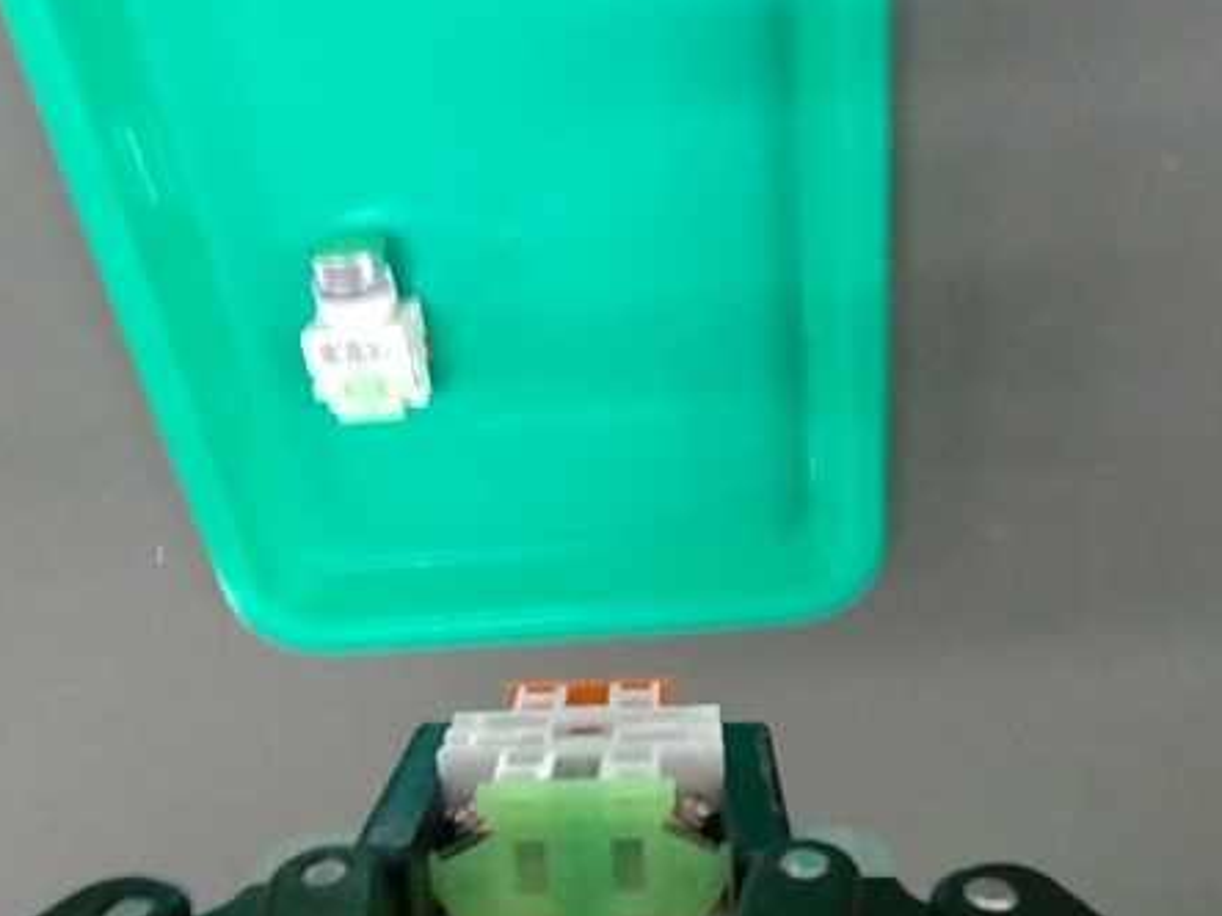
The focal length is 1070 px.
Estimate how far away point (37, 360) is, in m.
0.408
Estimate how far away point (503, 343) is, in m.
0.403
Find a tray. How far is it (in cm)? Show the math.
Pixel: (599, 81)
Edges: (75, 202), (889, 202)
Size in pixels = 889 − 75 = 814 px
Actual size ≈ 26.4 cm
Distance from the camera = focal length × actual size ÷ size in pixels = 1070 × 26.4 ÷ 814 = 34.7 cm
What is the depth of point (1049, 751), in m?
0.511
